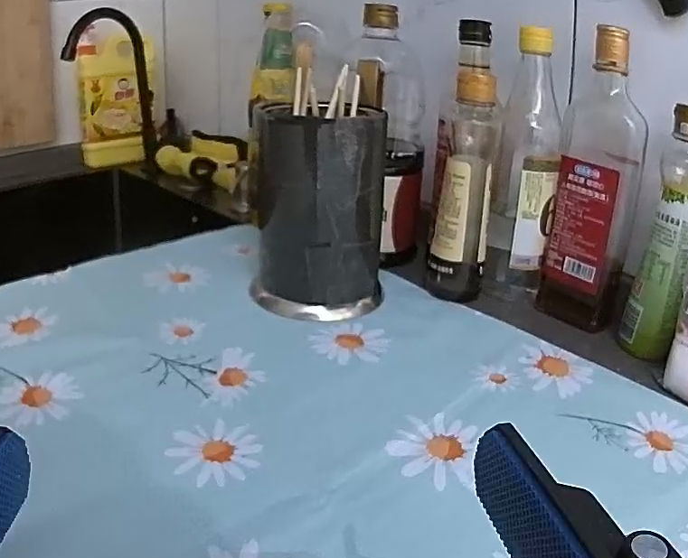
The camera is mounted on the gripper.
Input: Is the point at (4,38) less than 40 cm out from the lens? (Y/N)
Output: N
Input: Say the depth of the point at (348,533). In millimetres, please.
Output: 255 mm
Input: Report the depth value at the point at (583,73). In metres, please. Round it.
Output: 0.46 m
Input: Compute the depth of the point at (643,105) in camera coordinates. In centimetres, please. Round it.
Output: 43 cm
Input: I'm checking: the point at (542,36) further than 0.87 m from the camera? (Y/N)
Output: N
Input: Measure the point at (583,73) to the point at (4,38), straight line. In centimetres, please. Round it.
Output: 86 cm
